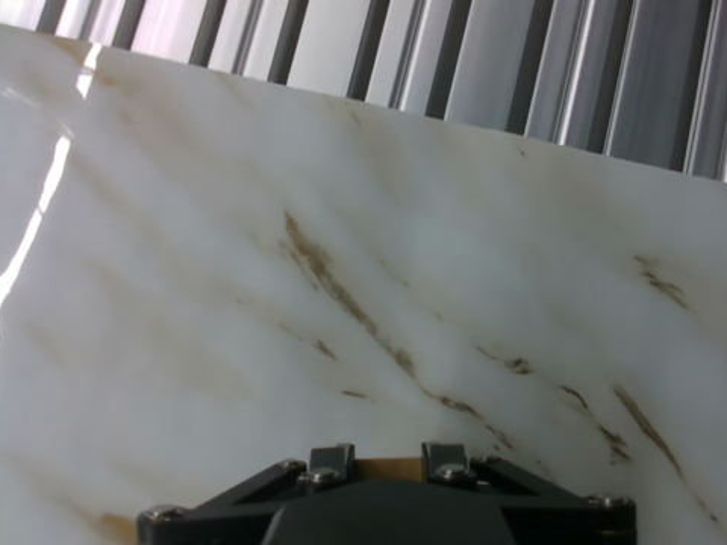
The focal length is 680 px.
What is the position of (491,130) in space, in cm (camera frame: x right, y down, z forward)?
(6.2, -6.9, 32.8)

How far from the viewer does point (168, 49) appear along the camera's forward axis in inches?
13.67

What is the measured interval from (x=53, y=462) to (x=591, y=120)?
0.978 feet

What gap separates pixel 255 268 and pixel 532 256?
13.1cm

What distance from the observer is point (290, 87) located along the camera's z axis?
0.339 meters

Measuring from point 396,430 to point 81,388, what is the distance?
147 millimetres

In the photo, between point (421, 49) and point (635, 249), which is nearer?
point (635, 249)

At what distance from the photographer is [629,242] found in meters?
0.316

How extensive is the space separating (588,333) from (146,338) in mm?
206

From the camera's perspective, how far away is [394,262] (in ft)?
1.059

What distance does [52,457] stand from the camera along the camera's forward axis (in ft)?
1.053

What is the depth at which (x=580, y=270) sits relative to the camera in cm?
31.6

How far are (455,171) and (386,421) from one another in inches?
4.81

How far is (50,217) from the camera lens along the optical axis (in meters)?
0.337

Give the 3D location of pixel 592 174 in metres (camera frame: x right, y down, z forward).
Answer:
(0.110, -0.047, 0.322)

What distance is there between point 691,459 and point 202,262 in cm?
24.1

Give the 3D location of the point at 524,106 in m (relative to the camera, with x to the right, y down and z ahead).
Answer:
(0.079, -0.081, 0.330)

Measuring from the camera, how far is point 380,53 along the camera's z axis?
33.9 centimetres

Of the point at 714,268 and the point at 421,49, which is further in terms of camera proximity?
the point at 421,49

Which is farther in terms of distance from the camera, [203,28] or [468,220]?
[203,28]

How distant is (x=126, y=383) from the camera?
324 millimetres
